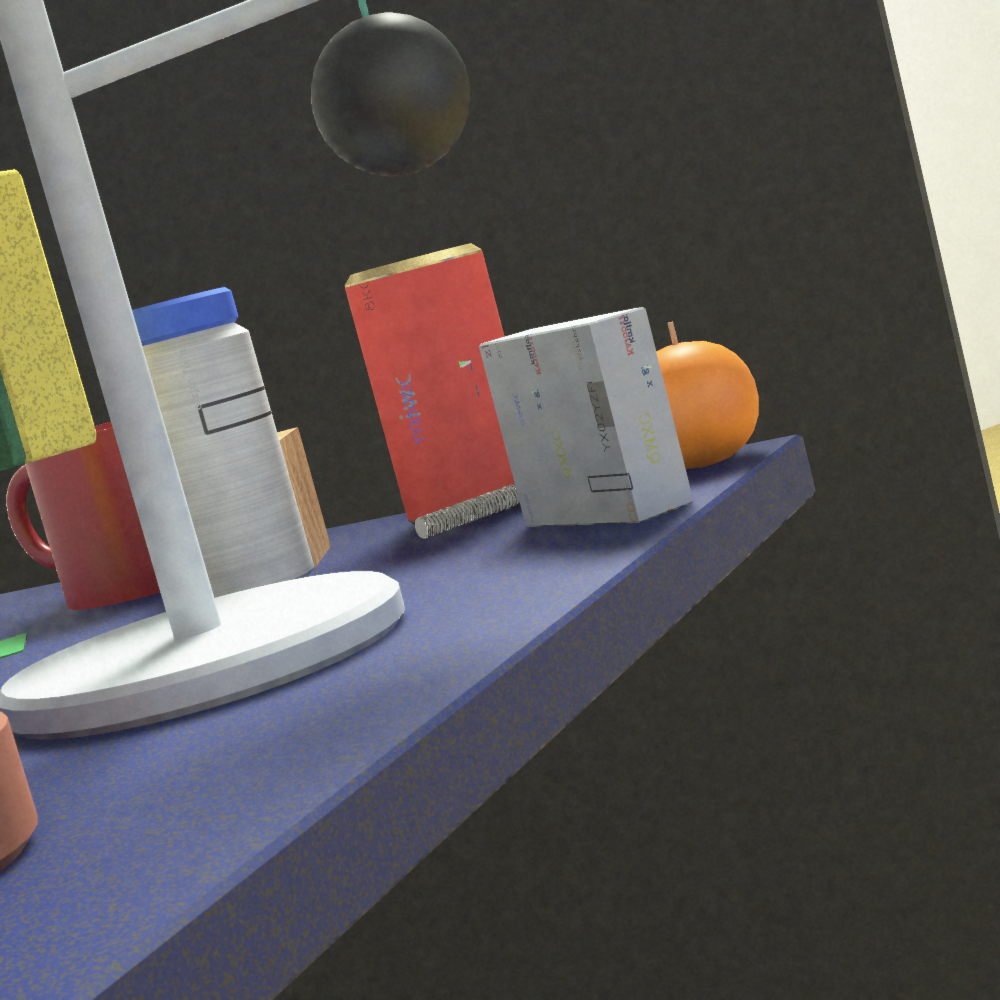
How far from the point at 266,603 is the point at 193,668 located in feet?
0.297

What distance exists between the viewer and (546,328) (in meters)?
0.736

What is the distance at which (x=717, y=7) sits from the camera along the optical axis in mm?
1156

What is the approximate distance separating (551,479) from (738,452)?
121 mm

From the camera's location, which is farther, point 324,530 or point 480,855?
point 480,855

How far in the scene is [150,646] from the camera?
624mm

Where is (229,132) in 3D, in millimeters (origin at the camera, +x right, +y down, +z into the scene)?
(-196, -266, 1313)

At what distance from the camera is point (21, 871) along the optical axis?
433 mm

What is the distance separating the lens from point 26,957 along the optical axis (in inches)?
14.45

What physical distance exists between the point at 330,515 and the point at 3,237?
2.239 ft

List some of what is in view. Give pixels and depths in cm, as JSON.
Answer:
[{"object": "bolt", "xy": [467, 511], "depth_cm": 79.8}, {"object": "ball", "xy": [390, 94], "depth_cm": 61.7}]

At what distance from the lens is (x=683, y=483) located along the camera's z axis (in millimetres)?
712

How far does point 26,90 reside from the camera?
1.965 ft

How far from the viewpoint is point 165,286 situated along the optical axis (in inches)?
53.69

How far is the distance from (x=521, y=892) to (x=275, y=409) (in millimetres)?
406

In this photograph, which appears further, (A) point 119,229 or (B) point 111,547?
(A) point 119,229

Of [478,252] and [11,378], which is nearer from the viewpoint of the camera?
[11,378]

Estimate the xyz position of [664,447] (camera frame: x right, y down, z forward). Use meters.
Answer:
(0.064, -0.021, 0.707)
